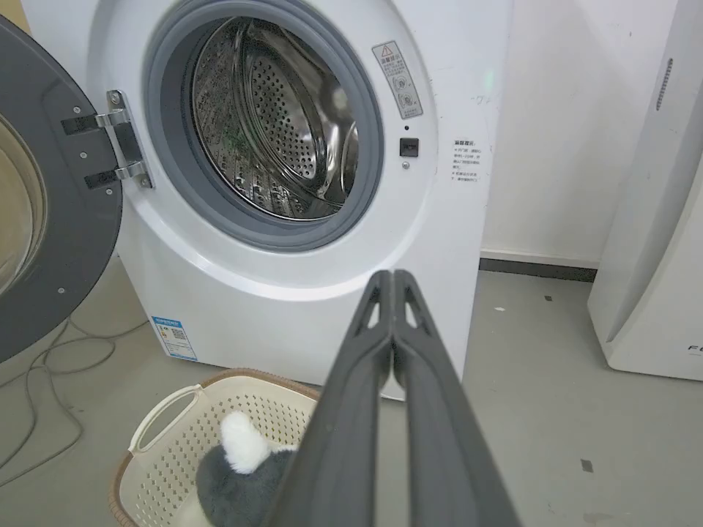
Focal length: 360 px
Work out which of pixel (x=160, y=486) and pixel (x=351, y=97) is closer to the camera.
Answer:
Pixel (x=351, y=97), it seems.
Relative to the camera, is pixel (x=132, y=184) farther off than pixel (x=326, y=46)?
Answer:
yes
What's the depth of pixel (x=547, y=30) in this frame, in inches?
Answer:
Somewhere near 26.8 in.
